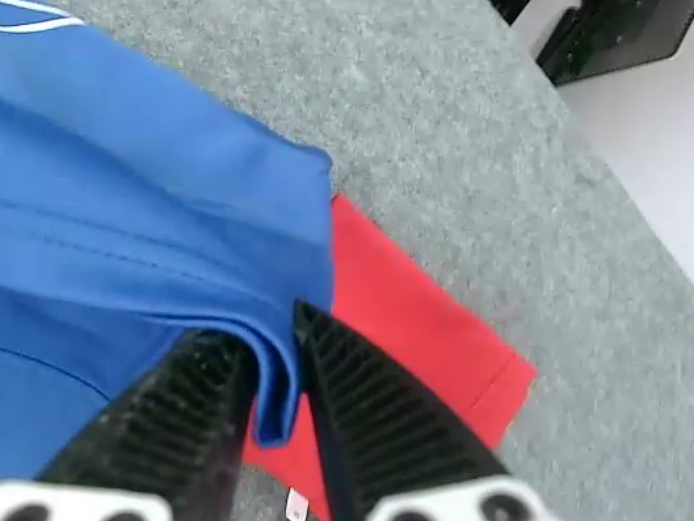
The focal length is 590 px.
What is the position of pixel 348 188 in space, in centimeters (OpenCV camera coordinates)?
(0.1, -4.1, 34.0)

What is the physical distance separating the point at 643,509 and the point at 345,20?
1.314 ft

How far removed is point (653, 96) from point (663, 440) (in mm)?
471

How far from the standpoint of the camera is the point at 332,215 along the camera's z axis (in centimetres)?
32.2

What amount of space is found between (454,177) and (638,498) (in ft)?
0.90

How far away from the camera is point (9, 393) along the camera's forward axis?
0.738 feet

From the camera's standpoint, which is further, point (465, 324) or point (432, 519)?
point (465, 324)

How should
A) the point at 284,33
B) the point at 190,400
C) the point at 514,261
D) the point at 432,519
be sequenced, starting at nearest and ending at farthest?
1. the point at 432,519
2. the point at 190,400
3. the point at 284,33
4. the point at 514,261

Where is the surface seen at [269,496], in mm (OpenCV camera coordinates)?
(-42, 129, 332)

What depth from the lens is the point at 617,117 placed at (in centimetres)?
77.4

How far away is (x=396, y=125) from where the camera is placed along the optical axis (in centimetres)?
35.2

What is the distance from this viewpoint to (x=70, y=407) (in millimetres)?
232

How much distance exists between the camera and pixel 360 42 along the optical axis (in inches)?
13.39

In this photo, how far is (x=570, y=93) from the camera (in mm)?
872

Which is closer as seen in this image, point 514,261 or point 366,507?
point 366,507

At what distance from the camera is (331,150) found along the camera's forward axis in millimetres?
335

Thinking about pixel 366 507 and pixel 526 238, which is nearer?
pixel 366 507

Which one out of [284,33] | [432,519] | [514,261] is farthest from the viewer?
[514,261]

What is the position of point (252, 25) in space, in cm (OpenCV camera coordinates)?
(-5.1, -12.6, 31.3)

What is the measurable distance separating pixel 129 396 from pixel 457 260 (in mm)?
296

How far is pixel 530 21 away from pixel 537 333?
653mm

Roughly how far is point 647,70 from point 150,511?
34.37 inches

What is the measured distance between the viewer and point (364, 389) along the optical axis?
0.347 feet
